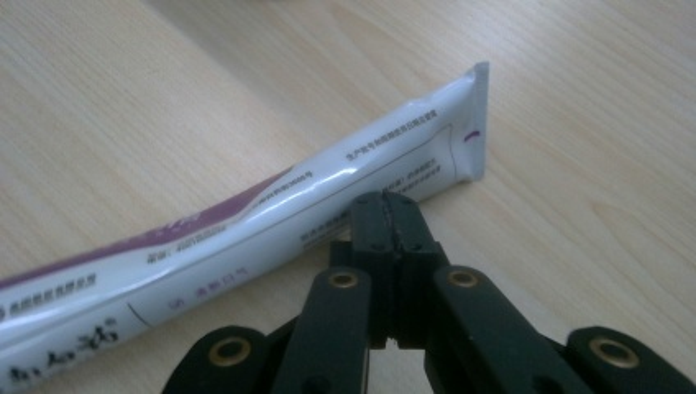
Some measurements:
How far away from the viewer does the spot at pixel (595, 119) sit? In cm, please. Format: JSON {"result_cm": 17.4}
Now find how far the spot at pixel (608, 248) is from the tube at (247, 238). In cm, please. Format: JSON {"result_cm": 14.5}
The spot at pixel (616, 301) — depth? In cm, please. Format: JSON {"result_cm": 14.0}
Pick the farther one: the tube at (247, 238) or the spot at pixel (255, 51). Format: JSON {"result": "spot at pixel (255, 51)"}
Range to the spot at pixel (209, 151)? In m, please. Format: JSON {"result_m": 0.136}
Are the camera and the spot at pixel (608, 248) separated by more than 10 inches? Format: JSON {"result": false}
